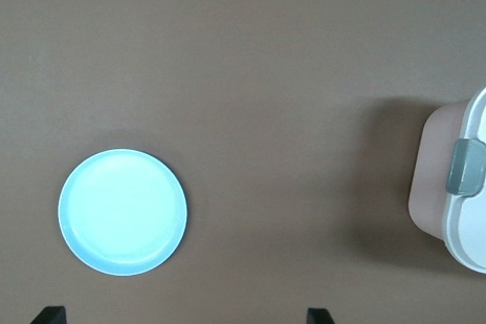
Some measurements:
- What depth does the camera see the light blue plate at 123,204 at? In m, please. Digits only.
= 0.602
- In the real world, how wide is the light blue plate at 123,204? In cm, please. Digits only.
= 18.5
